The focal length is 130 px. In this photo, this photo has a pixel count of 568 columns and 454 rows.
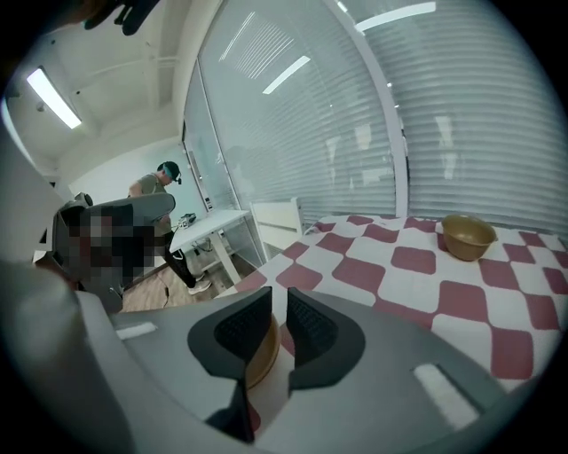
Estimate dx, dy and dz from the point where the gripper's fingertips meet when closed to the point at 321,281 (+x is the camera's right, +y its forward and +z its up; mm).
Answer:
(71, 99, -43)

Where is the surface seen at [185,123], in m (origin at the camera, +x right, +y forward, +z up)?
(-1.528, 1.535, 1.567)

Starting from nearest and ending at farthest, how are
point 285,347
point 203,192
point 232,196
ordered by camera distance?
point 285,347, point 232,196, point 203,192

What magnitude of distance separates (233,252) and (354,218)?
1.813 meters

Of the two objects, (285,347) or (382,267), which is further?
(382,267)

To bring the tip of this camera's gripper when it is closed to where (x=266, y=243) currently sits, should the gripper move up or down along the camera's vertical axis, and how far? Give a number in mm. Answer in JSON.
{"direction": "down", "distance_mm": 60}

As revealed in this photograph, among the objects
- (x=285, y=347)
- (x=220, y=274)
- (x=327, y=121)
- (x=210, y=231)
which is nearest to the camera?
(x=285, y=347)

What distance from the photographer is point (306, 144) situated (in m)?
0.434

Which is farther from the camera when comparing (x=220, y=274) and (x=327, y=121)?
(x=220, y=274)

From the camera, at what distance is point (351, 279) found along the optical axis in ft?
0.616

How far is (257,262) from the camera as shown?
4.351 ft

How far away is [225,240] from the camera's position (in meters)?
2.003

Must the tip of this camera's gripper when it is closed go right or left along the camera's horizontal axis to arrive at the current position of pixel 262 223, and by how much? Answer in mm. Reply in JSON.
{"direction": "left", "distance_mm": 96}

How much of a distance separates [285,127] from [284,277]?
0.523 metres

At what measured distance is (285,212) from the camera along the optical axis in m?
0.495

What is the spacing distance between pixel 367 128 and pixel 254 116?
513 mm

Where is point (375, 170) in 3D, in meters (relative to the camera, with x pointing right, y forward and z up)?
(0.261, 0.317, 0.147)

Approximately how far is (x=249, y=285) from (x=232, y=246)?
174.5 cm

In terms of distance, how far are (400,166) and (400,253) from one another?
0.752 ft

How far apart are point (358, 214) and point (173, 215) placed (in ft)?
9.788

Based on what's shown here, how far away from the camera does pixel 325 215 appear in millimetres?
515

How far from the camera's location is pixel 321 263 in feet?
0.805

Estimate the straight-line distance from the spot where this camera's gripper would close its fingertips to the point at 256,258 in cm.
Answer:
127.7

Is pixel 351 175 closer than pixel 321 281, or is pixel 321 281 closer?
pixel 321 281

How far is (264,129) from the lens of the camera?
1.762 ft

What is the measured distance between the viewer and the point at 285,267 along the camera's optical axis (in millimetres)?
268

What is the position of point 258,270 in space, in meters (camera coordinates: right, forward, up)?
(-0.052, 0.281, -0.104)
